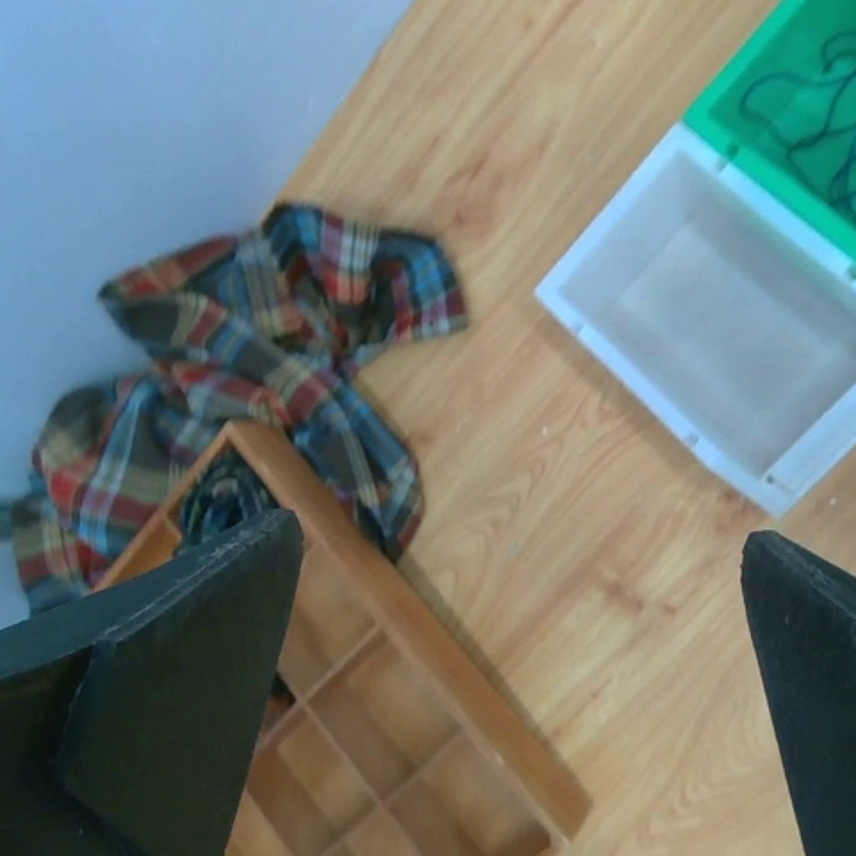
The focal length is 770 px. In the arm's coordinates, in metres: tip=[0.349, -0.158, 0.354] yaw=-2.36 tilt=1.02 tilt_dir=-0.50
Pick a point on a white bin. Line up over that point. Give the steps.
White bin: at (762, 343)
Where the gripper would land: (771, 514)
Error right in the image ≈ -0.003 m
Error up in the image ≈ 0.102 m
Image right, in the arm's axes = (cos(yaw), sin(yaw)) = (cos(-2.36), sin(-2.36)) = (-0.710, -0.704)
Image up, in the arm's axes = (-sin(yaw), cos(yaw)) = (0.704, -0.710)
Move = error right * image right + error up * image up = -0.003 * (-0.710, -0.704) + 0.102 * (0.704, -0.710) = (0.074, -0.070) m
Goal = tip + move = (0.349, -0.158) + (0.074, -0.070) = (0.423, -0.228) m
Length of the move = sqrt(0.074^2 + (-0.070)^2) = 0.102 m
Lined up already (within 0.02 m)? 0.102 >= 0.02, so no
